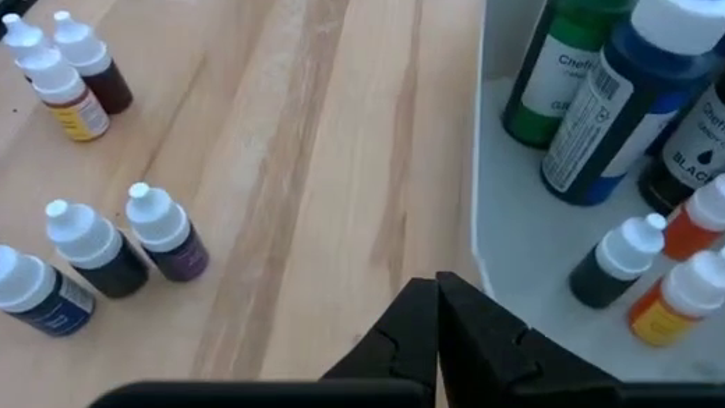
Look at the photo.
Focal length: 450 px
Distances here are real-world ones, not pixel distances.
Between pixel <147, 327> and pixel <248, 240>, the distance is 1.9 inches.
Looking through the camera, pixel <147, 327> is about 6.7 inches away.
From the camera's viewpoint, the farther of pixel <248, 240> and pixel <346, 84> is pixel <346, 84>.
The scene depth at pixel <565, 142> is 7.2 inches.
